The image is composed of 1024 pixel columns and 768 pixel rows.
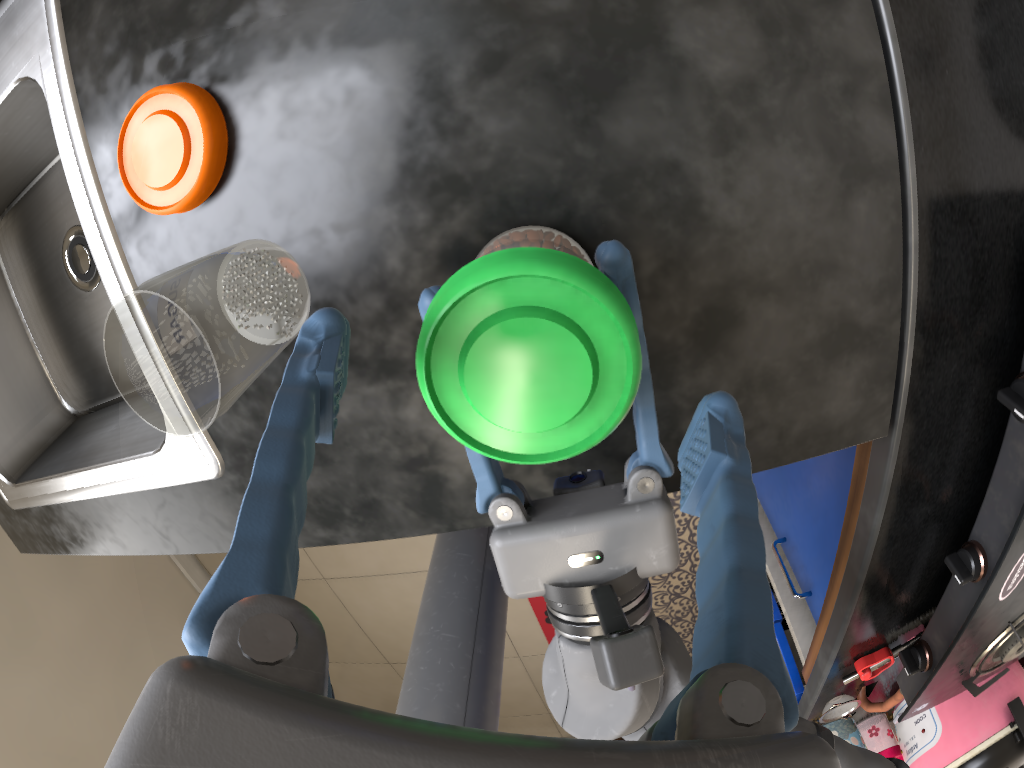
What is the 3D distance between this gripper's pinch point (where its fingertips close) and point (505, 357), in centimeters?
1.5

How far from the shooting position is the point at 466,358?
0.186m

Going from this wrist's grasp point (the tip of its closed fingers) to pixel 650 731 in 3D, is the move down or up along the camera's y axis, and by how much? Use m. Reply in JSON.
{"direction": "down", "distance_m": 0.066}

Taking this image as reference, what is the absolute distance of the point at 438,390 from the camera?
0.198 meters

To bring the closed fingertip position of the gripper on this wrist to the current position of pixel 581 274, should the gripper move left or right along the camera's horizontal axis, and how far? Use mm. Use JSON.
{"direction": "right", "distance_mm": 21}

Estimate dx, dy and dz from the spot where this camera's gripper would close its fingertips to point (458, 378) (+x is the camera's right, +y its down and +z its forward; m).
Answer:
(-0.025, -0.003, 0.018)

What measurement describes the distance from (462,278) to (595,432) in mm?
82

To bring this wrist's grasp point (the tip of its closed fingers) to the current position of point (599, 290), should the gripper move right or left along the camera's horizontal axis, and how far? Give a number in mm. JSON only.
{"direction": "right", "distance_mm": 27}

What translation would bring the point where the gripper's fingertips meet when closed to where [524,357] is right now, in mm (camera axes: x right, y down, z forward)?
(1, -11, 7)

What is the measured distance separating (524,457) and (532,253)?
84mm

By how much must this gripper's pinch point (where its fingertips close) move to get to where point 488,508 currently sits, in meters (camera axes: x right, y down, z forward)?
(-0.017, 0.067, 0.092)

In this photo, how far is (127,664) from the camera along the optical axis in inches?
48.08

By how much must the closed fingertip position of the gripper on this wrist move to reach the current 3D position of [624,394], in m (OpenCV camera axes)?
(0.040, 0.003, 0.016)

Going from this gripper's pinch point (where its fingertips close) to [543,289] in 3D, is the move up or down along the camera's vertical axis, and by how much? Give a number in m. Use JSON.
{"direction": "up", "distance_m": 0.035}

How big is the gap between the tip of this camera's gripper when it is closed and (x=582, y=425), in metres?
0.038

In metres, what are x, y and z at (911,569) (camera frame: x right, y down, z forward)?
(0.449, 0.208, 0.409)

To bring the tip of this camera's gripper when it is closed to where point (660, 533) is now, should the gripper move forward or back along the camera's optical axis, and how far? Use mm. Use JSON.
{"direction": "forward", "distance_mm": 65}

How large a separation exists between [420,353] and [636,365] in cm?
8.2

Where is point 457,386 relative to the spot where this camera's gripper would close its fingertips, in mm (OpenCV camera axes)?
(-26, 0, 20)

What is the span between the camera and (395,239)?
286 mm
